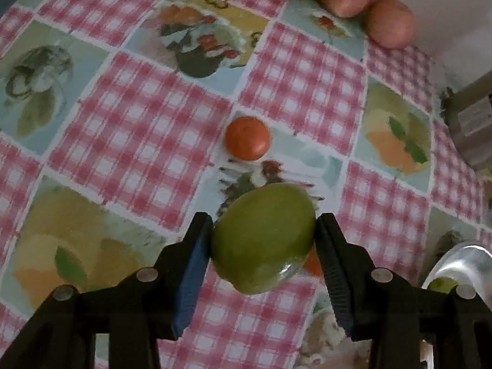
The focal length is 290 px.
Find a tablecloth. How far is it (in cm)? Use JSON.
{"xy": [141, 117], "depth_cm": 22.7}
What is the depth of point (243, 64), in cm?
27.6
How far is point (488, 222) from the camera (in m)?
0.322
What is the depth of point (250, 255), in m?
0.098
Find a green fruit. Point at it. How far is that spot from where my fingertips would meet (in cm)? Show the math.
Where the fingertips would meet: pixel (260, 218), depth ≈ 13.1 cm
Green fruit: pixel (262, 243), depth ≈ 10.0 cm
Ahead = object depth − fingertip depth = 10.0 − 13.1 = -3.1 cm
Right of the fingertips ≈ 0.1 cm
Down from the fingertips ≈ 0.1 cm
Distance = √(ahead² + right² + down²) = √((-3.1)² + 0.1² + 0.1²) = 3.1 cm
